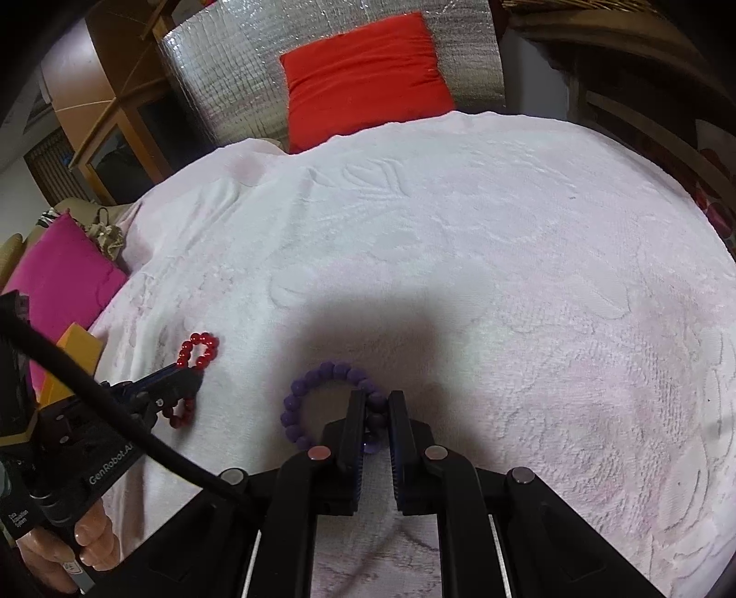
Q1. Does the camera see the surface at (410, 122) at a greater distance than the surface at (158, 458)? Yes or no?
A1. yes

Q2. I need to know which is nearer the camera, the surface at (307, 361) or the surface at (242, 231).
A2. the surface at (307, 361)

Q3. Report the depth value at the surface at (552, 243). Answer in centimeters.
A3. about 16.5 centimetres

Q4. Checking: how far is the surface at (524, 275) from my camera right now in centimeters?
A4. about 15.6 centimetres

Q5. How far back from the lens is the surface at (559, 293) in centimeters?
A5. about 14.3 centimetres

